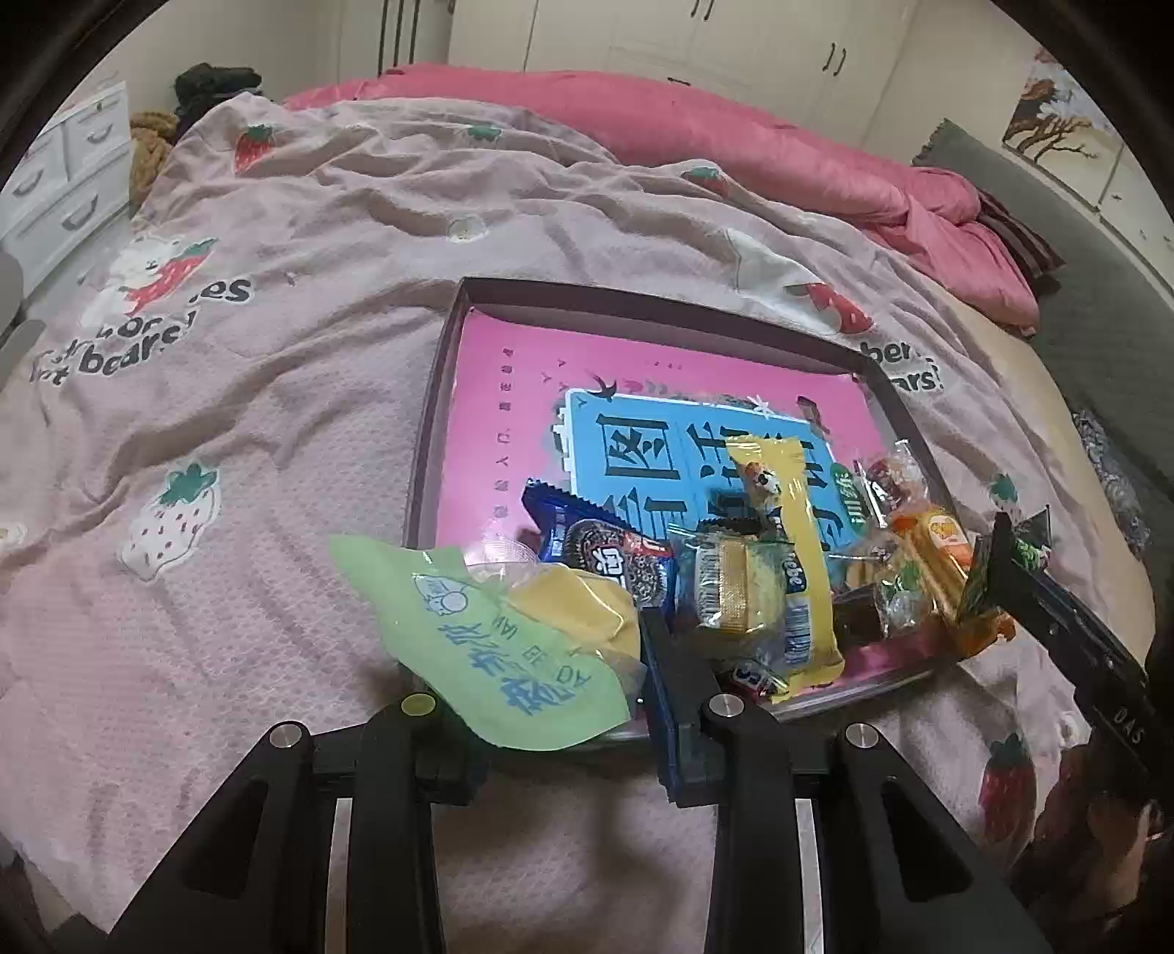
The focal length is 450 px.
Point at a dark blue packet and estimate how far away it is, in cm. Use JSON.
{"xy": [588, 538], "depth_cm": 15.8}
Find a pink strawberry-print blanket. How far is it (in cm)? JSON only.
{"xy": [258, 398], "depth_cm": 18.3}
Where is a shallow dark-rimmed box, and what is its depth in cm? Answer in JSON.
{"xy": [588, 310], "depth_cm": 24.8}
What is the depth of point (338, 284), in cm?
22.8
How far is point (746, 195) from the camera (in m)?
0.399
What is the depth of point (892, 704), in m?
0.170
